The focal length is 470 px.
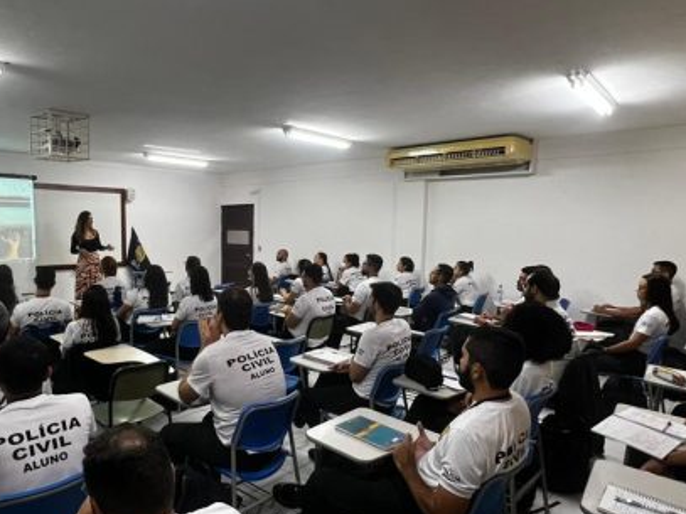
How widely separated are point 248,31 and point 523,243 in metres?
5.76

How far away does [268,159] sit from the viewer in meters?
8.93

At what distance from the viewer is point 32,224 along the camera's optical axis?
743 centimetres

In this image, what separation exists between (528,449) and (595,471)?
0.83 ft

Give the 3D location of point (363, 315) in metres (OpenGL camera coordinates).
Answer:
(0.17, -0.81, -6.42)

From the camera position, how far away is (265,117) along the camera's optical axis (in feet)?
18.0

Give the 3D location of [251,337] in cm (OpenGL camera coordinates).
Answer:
(-54, -46, -256)

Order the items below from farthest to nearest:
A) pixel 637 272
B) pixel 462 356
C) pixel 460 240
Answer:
pixel 460 240
pixel 637 272
pixel 462 356

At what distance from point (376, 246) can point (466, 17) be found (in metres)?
6.04

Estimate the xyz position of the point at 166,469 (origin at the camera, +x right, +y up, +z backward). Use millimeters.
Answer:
(-412, -488, -995)

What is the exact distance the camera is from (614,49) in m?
3.77

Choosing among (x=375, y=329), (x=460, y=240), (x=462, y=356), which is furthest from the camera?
(x=460, y=240)

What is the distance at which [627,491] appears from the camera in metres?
1.92

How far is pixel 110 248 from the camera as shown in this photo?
8.55 meters

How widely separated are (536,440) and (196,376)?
188 cm

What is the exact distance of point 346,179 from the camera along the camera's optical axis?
9244 mm

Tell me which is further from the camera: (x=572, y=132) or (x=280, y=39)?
(x=572, y=132)

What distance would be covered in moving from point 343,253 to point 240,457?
704cm

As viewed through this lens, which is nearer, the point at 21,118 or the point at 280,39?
the point at 280,39

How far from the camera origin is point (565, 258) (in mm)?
7412

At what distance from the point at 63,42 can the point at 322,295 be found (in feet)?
10.4

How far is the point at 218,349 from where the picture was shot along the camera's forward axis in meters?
2.44

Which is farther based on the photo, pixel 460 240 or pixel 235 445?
pixel 460 240
